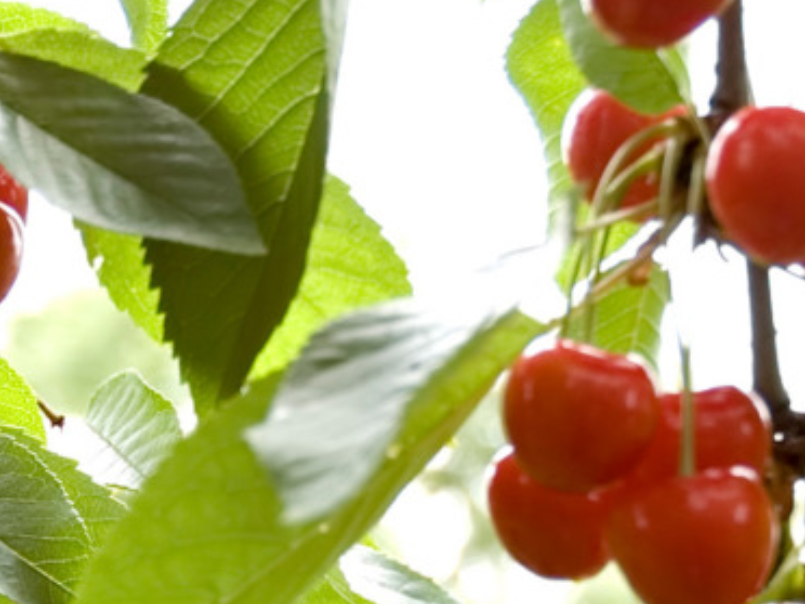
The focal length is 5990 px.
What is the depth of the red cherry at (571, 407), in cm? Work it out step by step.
Endpoints: (501, 414), (660, 414)
Actual size ≈ 2.4 cm
Apparent size = 660 − 501 = 159 px
Depth = focal length × actual size ÷ apparent size = 5990 × 2.4 ÷ 159 = 90.4 cm
